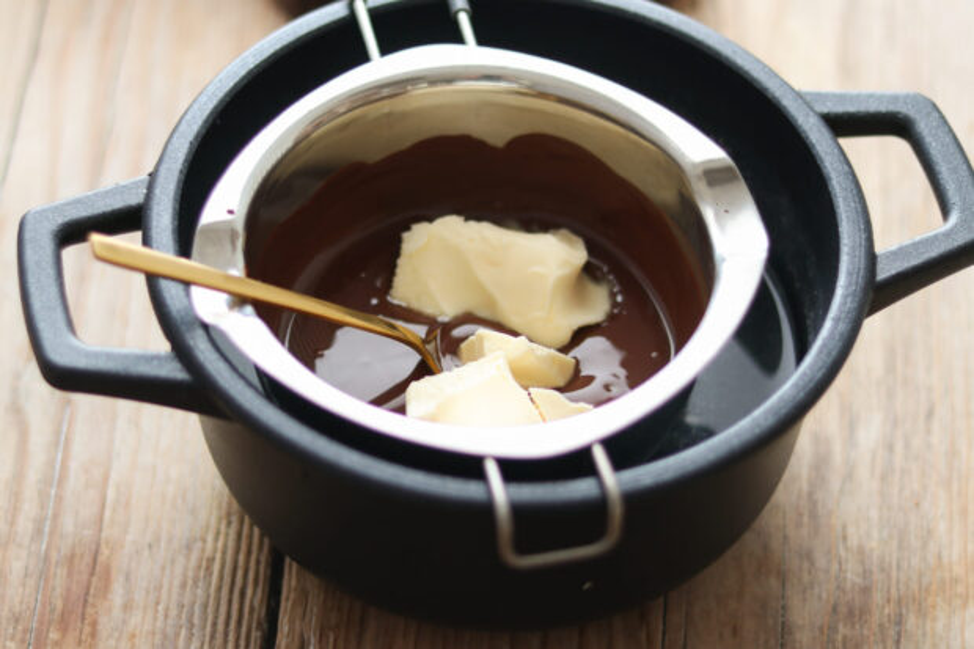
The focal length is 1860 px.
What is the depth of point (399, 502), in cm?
43.6
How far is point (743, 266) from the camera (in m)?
0.481
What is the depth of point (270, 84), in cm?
52.6
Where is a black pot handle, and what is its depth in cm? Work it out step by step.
Pixel: (55, 316)
Endpoints: (49, 206), (131, 398)
Apparent span = sqrt((131 - 49)**2 + (398 - 206)**2) = 209 px
Real span ~ 5.2 cm
Depth = focal length * real span / apparent span = 1860 * 5.2 / 209 = 46.3 cm
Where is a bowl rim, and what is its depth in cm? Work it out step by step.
Pixel: (544, 87)
Endpoints: (200, 219), (765, 252)
Apparent span = sqrt((765 - 200)**2 + (252 - 219)**2) = 566 px
Real span ~ 15.0 cm
Depth = focal length * real span / apparent span = 1860 * 15.0 / 566 = 49.3 cm
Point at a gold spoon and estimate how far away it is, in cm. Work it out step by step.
Pixel: (252, 289)
Endpoints: (88, 239), (434, 355)
Apparent span = sqrt((434 - 88)**2 + (355 - 239)**2) = 365 px
Real span ~ 9.0 cm
Depth = focal length * real span / apparent span = 1860 * 9.0 / 365 = 45.9 cm
